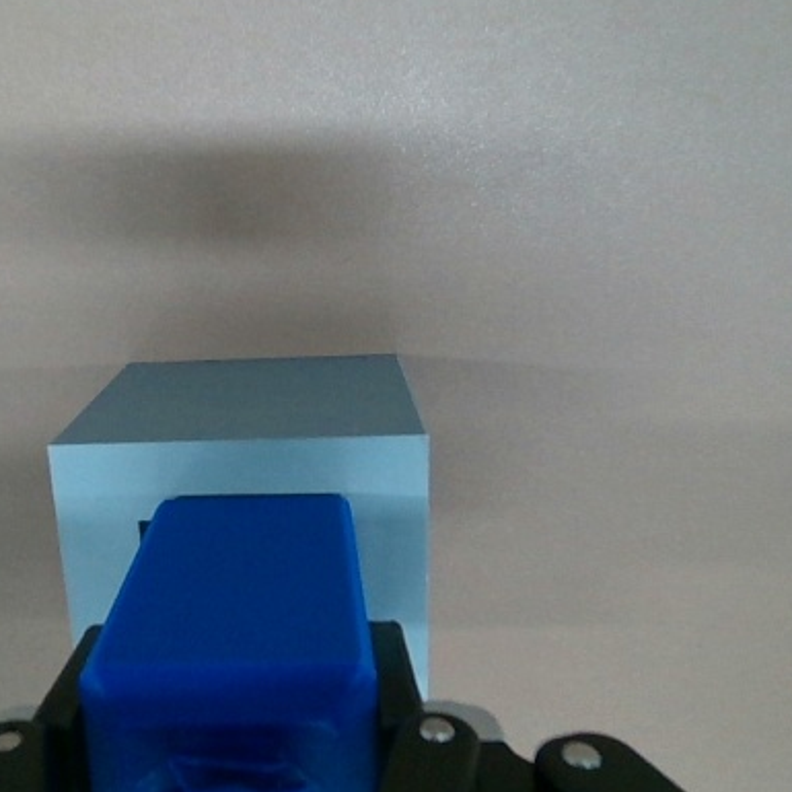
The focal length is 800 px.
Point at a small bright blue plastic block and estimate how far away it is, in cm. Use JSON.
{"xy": [229, 681], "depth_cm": 12.0}
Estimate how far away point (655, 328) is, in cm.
25.2
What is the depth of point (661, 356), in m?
0.254
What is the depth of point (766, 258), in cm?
24.6
